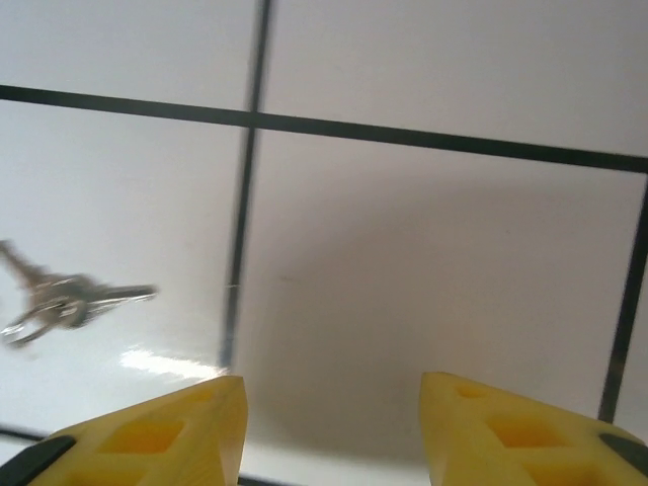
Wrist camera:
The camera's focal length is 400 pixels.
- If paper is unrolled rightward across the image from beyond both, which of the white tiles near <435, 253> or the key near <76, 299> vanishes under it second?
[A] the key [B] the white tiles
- B
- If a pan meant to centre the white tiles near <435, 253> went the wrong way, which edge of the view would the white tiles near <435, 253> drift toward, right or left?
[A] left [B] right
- B
